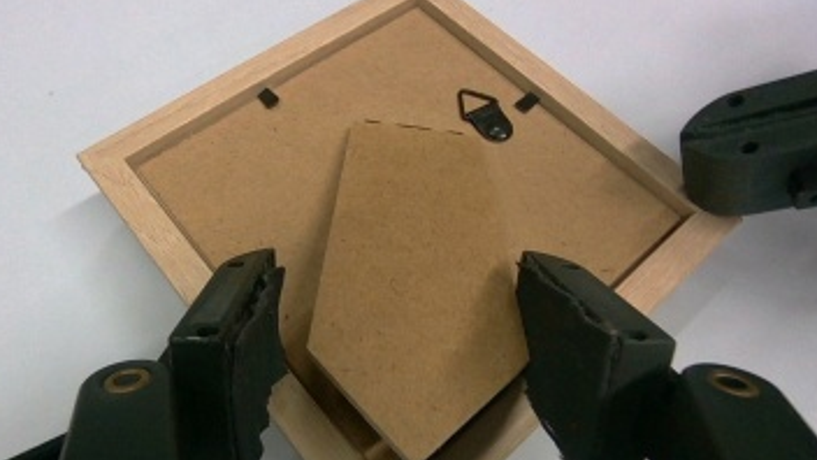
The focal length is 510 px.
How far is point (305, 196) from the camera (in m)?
0.13
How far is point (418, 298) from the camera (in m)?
0.10
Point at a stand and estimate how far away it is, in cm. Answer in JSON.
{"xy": [414, 293], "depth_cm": 9.5}
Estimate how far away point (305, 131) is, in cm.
13.8
